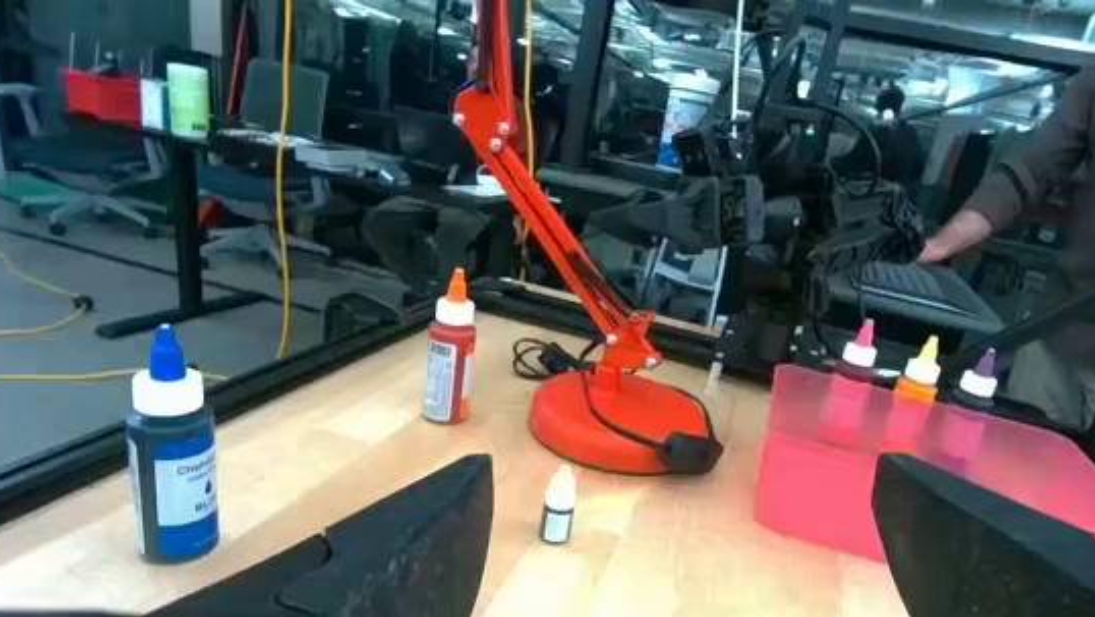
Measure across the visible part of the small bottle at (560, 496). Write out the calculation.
Actual size ≈ 4.7 cm
Edges: (554, 542), (565, 465)
Size in pixels = √((565 − 554)² + (542 − 465)²) = 78 px
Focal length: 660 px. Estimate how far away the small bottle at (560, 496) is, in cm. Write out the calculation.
Distance from the camera = focal length × actual size ÷ size in pixels = 660 × 4.7 ÷ 78 = 39.8 cm
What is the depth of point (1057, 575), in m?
0.07
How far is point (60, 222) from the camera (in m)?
3.35
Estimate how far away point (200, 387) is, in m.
0.32
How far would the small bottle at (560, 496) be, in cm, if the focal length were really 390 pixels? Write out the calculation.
Distance from the camera = focal length × actual size ÷ size in pixels = 390 × 4.7 ÷ 78 = 23.5 cm
